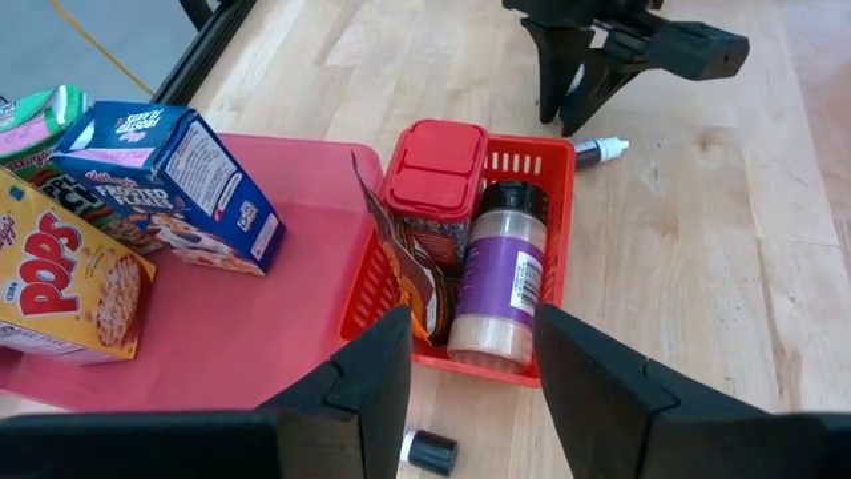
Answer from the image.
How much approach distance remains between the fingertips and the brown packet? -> 0.07 m.
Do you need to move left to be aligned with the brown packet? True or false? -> True.
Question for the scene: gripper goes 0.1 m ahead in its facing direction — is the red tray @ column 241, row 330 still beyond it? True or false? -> True.
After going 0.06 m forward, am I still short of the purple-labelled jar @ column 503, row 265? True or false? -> True.
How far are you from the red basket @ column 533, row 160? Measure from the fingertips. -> 0.19 m.
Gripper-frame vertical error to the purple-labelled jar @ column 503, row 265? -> Down 0.04 m.
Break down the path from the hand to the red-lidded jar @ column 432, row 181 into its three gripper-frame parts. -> Left 0.01 m / up 0.01 m / forward 0.13 m.
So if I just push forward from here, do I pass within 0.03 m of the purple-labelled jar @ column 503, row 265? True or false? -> False.
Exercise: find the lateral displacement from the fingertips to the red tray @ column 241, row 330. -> Left 0.14 m.
